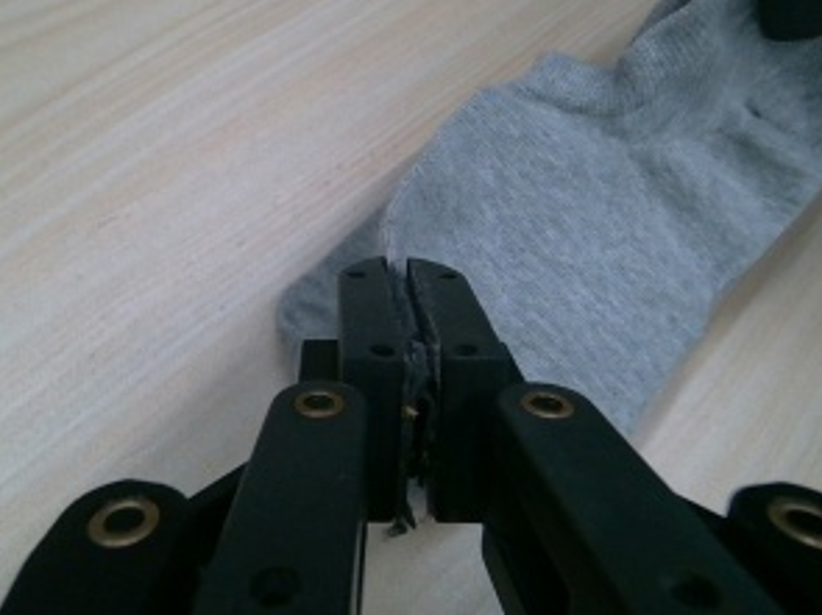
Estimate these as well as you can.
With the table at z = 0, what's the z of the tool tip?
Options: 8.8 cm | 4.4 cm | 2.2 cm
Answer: 4.4 cm
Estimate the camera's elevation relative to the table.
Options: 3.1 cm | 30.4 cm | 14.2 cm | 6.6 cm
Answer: 14.2 cm
